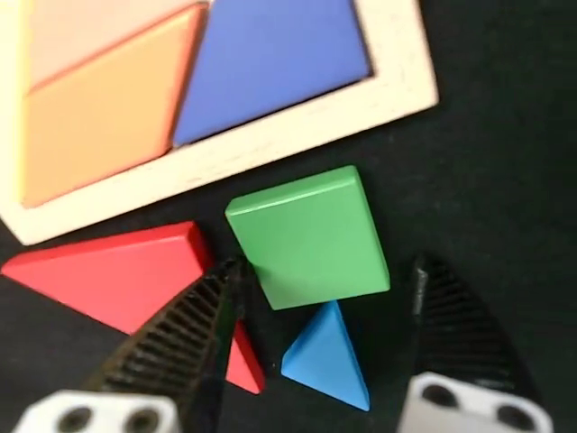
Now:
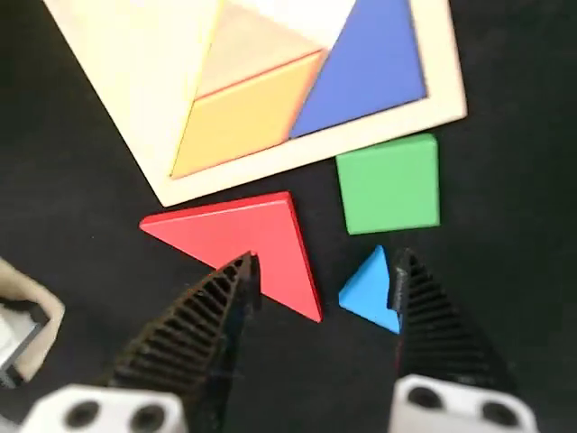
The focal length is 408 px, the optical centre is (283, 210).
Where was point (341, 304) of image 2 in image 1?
[283, 373]
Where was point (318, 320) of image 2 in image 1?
[257, 392]
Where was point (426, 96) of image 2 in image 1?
[372, 73]
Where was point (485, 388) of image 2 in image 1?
on the gripper
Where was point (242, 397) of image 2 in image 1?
out of view
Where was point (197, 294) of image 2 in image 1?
on the gripper
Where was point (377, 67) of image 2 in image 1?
[287, 30]
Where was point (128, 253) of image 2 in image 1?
[2, 302]
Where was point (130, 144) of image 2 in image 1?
out of view
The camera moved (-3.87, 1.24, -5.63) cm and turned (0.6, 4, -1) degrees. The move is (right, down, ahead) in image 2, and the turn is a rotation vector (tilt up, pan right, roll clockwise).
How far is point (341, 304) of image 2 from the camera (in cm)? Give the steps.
In image 1: (283, 373)
Lens distortion: small
Without the rotation = (283, 373) rotated by (-0.6, -4, 1) degrees = (252, 378)
Parallax in x = 252 - 341 = -89 px
Pixels from centre = 252 - 283 = -31 px
Depth = (focal length * move right - pixels from centre * move ahead) / parallax = (408 * (-3.87) - (-31) * (-5.63)) / (-89) = (-1578.96 - 174.53) / (-89) = -1753.49 / (-89) = 19.7 cm
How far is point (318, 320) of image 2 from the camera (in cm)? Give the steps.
In image 1: (257, 392)
Lens distortion: small
Without the rotation = (257, 392) rotated by (-0.6, -4, 1) degrees = (225, 398)
Parallax in x = 225 - 318 = -93 px
Pixels from centre = 225 - 283 = -58 px
Depth = (focal length * move right - pixels from centre * move ahead) / parallax = (408 * (-3.87) - (-58) * (-5.63)) / (-93) = (-1578.96 - 326.54) / (-93) = -1905.5 / (-93) = 20.5 cm
